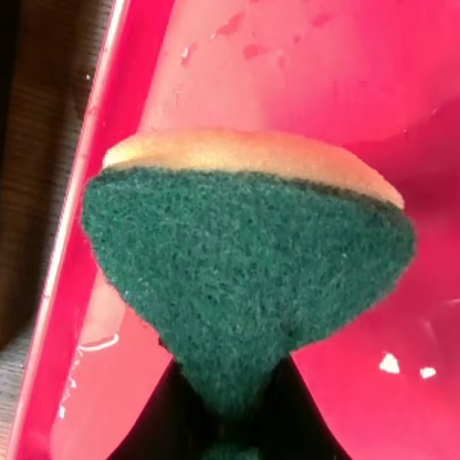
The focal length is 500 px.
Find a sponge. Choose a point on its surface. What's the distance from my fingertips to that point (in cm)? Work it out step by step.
Where the fingertips would meet: at (230, 361), depth ≈ 9.5 cm
Sponge: at (249, 255), depth ≈ 7.2 cm
Ahead = object depth - fingertip depth = 7.2 - 9.5 = -2.3 cm
Right of the fingertips ≈ 0.3 cm
Down from the fingertips ≈ -2.4 cm
Total distance = sqrt(ahead^2 + right^2 + down^2) = sqrt((-2.3)^2 + 0.3^2 + (-2.4)^2) = 3.3 cm
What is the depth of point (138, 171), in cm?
7.4
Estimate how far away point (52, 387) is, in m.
0.194
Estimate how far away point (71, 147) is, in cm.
16.1
